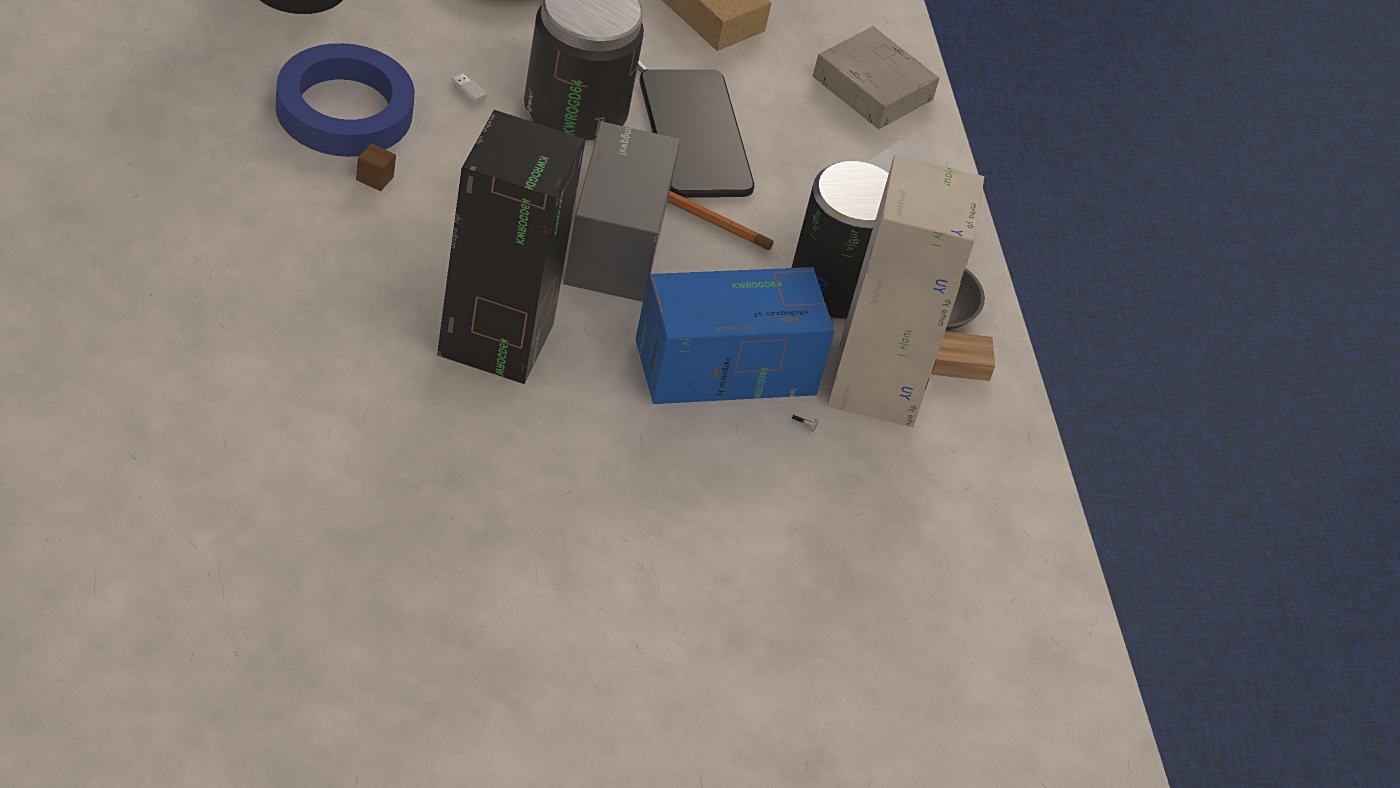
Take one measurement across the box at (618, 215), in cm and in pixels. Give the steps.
Actual size ≈ 13.4 cm
Edges: (602, 292), (638, 130)
Size in pixels = √((638 - 602)² + (292 - 130)²) = 166 px
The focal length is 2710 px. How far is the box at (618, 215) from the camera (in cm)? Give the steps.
Depth = focal length · actual size / size in pixels = 2710 · 13.4 / 166 = 218.8 cm
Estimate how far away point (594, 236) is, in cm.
209.1
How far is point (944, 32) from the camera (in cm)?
379.8
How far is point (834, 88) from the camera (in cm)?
233.9
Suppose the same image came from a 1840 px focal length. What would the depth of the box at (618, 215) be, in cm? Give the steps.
Depth = focal length · actual size / size in pixels = 1840 · 13.4 / 166 = 148.5 cm
